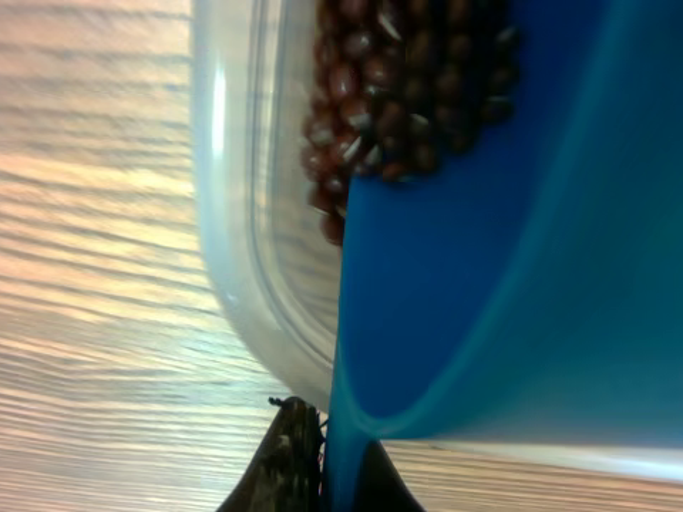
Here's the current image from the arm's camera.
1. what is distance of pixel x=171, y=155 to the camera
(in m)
0.133 m.
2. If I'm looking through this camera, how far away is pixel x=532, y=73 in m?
The depth is 0.125 m.
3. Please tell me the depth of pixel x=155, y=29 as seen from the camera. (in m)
Depth: 0.119 m.
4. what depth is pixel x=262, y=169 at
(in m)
Somewhere near 0.135 m.
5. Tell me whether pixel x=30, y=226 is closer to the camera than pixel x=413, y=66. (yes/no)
No.
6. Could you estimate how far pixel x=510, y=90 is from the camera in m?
Somewhere near 0.125 m.
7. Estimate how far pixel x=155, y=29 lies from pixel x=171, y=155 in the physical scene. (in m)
I'd say 0.033 m.
